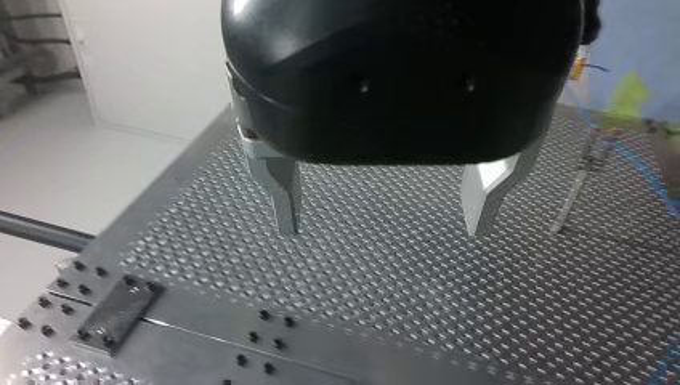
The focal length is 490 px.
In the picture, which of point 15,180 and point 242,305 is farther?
point 15,180

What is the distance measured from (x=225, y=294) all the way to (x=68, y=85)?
216.8 centimetres

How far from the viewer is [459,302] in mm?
591

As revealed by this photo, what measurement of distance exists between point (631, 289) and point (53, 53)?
92.22 inches

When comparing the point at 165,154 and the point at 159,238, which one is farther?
the point at 165,154

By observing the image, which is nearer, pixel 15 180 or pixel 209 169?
pixel 209 169

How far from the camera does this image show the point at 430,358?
529 mm

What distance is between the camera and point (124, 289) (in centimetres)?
56.7

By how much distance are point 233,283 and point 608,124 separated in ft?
2.532

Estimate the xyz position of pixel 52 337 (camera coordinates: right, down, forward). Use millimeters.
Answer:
(-312, 138, 519)

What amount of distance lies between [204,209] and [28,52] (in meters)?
1.961

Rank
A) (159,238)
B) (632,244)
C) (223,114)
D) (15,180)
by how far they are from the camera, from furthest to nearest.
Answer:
(15,180)
(223,114)
(632,244)
(159,238)

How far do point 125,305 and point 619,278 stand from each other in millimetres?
609

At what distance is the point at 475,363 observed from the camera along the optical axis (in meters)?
0.528

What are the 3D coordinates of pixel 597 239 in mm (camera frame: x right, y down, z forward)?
(355, 45, 690)

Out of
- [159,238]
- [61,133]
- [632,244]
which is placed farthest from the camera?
[61,133]

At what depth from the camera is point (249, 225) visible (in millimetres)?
669

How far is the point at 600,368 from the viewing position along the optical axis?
53.4 centimetres

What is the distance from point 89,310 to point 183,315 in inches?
4.12

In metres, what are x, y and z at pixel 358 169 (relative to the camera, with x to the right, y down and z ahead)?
(0.021, -0.062, 0.784)

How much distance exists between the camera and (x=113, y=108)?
1979 mm

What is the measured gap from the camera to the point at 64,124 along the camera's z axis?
6.726ft

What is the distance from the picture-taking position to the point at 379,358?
525mm
